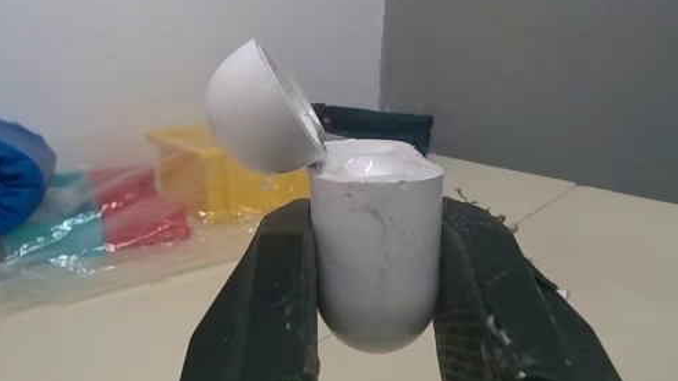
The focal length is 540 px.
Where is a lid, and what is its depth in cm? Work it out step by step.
Pixel: (260, 109)
Edge pixels: (222, 62), (298, 169)
Span in the image = √((298 − 222)² + (169 − 62)²) = 131 px
Actual span ≈ 2.0 cm
Depth = focal length × actual span / span in the image = 540 × 2.0 / 131 = 8.2 cm
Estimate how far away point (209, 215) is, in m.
0.517
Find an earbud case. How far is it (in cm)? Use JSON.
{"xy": [378, 238], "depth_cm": 7.5}
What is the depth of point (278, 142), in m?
0.080
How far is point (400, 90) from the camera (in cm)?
94.4
